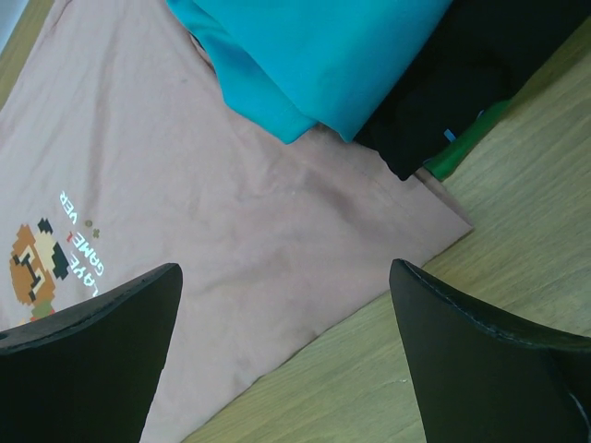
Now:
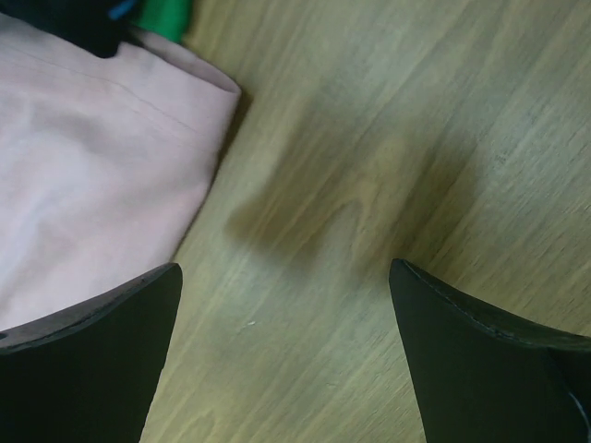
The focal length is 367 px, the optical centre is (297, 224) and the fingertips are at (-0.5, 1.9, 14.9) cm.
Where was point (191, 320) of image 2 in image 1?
[352, 360]
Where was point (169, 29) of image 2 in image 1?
[439, 171]
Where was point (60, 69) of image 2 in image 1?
[347, 164]
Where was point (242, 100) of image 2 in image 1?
[470, 230]
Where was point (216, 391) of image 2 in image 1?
[346, 421]
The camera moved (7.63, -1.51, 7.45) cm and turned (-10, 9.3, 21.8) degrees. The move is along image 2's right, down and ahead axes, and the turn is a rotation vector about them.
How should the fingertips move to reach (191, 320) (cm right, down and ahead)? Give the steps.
Match in image 1: (352, 360)
Lens distortion: small
Without the rotation = (352, 360) rotated by (10, -9.3, -21.8) degrees = (324, 273)
Parallax in x = 324 - 191 = 133 px
Pixels from centre = 324 - 297 = 27 px
Depth = (focal length × move right - pixels from centre × move ahead) / parallax = (367 × 7.63 - 27 × 7.45) / 133 = (2800.21 - 201.15) / 133 = 2599.06 / 133 = 19.5 cm
Right of the camera = (x - centre x) × depth / focal length = (191 - 297) × 19.5 / 367 = -5.6 cm
Down from the camera = (y - centre y) × depth / focal length = (320 - 224) × 19.5 / 367 = 5.1 cm
Offset = (right, down, depth) - fingertips = (-5.6, 5.1, 19.5) - (-0.5, 1.9, 14.9) = (-5.1, 3.2, 4.6) cm
Between the fingers? no
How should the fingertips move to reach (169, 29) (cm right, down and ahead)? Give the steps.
Match in image 1: (439, 171)
Lens distortion: small
Without the rotation = (439, 171) rotated by (10, -9.3, -21.8) degrees = (339, 69)
Parallax in x = 339 - 169 = 170 px
Pixels from centre = 339 - 297 = 42 px
Depth = (focal length × move right - pixels from centre × move ahead) / parallax = (367 × 7.63 - 42 × 7.45) / 170 = (2800.21 - 312.9) / 170 = 2487.31 / 170 = 14.6 cm
Right of the camera ≈ -5.2 cm
Down from the camera ≈ -7.9 cm
Offset = (right, down, depth) - fingertips = (-5.2, -7.9, 14.6) - (-0.5, 1.9, 14.9) = (-4.7, -9.8, -0.3) cm
Between the fingers? no
